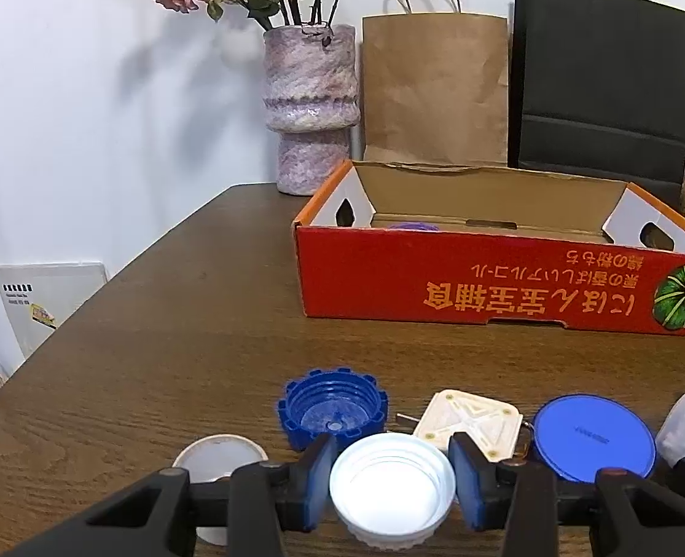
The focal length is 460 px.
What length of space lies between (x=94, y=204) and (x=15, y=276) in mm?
371

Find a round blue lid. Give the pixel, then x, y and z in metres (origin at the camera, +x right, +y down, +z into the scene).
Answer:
(594,437), at (0.121, 0.075, 0.187)

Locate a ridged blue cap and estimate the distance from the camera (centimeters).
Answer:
(333,409), 23.2 centimeters

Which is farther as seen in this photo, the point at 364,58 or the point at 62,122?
the point at 62,122

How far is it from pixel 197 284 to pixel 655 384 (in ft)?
1.24

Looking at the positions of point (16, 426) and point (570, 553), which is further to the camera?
point (16, 426)

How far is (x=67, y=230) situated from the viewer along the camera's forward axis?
88.4 cm

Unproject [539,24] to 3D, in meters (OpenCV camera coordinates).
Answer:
(0.243, -0.340, 0.493)

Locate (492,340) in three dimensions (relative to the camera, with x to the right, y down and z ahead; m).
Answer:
(0.102, 0.042, 0.300)

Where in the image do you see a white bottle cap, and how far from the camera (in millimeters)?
(392,489), 124 millimeters

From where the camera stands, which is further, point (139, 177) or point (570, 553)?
point (139, 177)

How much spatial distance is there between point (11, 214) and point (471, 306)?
3.553ft

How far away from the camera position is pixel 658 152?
0.52 metres

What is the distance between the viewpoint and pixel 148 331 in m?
0.34

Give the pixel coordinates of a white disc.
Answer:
(219, 458)

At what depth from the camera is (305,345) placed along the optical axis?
0.31 meters

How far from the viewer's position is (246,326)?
1.093 ft

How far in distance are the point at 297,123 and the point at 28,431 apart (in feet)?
1.58

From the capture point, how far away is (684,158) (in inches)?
19.90

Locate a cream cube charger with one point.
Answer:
(468,425)

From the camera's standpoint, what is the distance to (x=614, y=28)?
468 millimetres

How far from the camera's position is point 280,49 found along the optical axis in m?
0.55

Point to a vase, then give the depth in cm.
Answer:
(311, 105), 57.8 cm
